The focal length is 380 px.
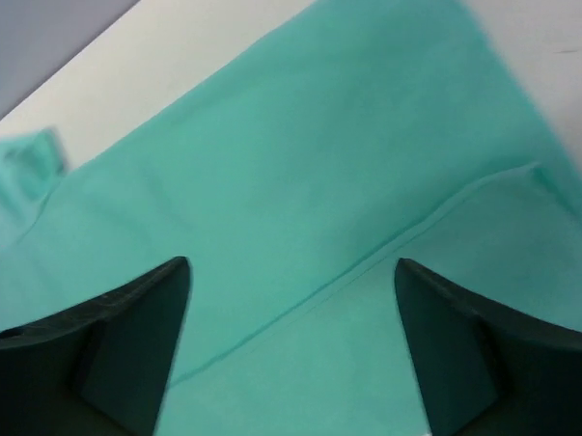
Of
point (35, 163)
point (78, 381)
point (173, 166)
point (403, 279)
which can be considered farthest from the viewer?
point (35, 163)

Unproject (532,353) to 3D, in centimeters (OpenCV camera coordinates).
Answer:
(3.9, 2.2, 6.1)

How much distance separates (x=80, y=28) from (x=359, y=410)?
41.5cm

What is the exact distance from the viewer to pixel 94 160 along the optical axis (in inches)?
14.37

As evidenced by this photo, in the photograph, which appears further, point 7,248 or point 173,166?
point 7,248

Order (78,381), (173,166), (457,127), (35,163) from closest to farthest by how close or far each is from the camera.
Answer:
1. (78,381)
2. (457,127)
3. (173,166)
4. (35,163)

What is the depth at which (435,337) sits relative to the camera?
10.5 centimetres

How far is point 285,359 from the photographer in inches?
11.84

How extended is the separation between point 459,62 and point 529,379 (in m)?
0.252

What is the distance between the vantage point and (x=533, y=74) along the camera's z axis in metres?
0.246

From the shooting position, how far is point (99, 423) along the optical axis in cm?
8.4

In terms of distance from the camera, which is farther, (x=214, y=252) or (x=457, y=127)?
(x=214, y=252)

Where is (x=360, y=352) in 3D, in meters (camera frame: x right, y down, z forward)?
(0.051, 0.100, 0.281)

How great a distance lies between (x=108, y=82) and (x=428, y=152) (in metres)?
0.299

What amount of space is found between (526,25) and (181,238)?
0.303m

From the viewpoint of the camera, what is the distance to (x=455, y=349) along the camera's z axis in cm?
9.2

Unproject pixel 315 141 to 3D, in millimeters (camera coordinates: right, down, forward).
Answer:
(19, -59, 294)

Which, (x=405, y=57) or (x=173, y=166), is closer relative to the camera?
(x=405, y=57)

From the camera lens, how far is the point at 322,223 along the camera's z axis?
0.291 m

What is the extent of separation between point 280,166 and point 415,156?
103 mm

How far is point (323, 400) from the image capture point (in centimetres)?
29.0

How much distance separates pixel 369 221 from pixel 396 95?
0.094 m

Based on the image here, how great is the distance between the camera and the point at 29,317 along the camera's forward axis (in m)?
0.392
